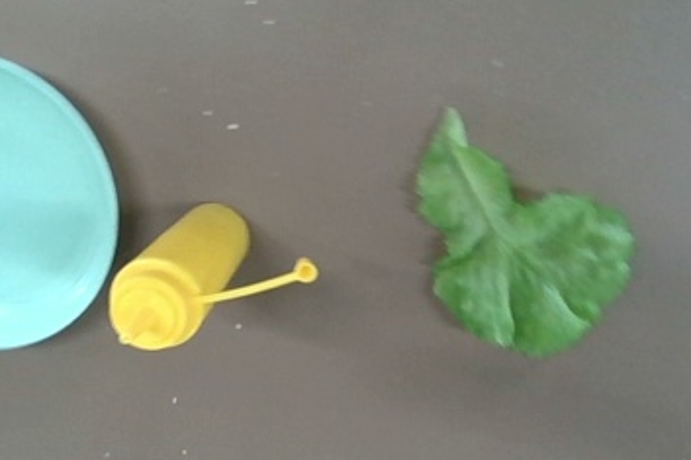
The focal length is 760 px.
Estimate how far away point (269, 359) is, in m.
0.532
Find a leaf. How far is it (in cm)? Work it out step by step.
Position in the image: (527, 259)
Edges: (416, 192), (601, 308)
Apparent span = √((601 − 416)² + (308 − 192)²) = 218 px
Real span ≈ 14.4 cm
Depth = focal length × real span / apparent span = 760 × 14.4 / 218 = 50.2 cm
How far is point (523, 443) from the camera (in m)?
0.530
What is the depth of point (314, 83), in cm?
47.5
